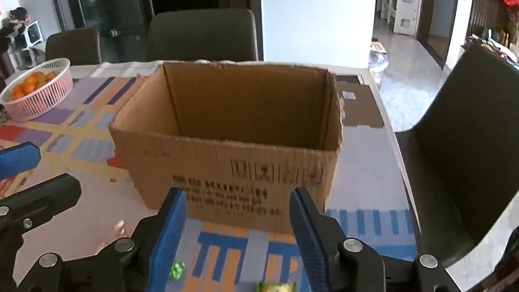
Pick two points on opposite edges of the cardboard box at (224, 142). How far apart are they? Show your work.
True size ≈ 20.2 cm
Opposite edges: (218, 223), (231, 64)
Size in the image = √((231 - 218)² + (223 - 64)²) = 160 px
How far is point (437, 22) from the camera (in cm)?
250.6
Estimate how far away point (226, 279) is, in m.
0.27
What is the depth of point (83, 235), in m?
0.31
